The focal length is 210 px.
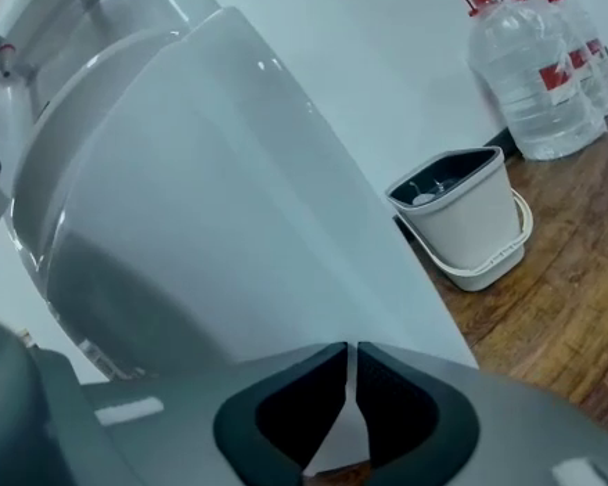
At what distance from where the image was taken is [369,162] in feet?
1.64

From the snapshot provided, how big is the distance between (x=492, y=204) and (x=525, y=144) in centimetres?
47.0

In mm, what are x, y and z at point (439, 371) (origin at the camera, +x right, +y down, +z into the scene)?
(50, 52, 63)

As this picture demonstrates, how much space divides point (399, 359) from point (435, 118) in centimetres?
63.9

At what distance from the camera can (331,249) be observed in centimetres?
9.9

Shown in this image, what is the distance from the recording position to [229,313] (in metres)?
0.10

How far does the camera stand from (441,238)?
9.52 inches

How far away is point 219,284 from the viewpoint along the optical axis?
10.3 cm

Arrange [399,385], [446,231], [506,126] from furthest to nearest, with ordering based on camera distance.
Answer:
[506,126]
[446,231]
[399,385]

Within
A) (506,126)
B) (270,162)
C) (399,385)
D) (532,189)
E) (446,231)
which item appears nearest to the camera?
(399,385)

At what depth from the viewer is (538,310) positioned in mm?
154

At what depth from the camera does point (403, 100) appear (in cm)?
45.1

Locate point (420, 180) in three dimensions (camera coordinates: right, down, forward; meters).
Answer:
(0.254, -0.143, 0.407)

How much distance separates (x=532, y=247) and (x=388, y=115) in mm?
457

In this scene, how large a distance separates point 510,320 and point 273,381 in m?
0.31

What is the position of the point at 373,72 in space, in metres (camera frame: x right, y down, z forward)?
(0.155, -0.449, 0.436)

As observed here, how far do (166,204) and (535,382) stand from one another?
13.48 inches

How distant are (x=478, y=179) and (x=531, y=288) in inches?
7.14

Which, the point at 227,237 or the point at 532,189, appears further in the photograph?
the point at 532,189

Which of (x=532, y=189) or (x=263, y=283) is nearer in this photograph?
(x=263, y=283)

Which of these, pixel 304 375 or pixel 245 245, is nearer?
pixel 304 375

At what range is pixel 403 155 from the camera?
0.49 metres

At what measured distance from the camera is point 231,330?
0.350 feet
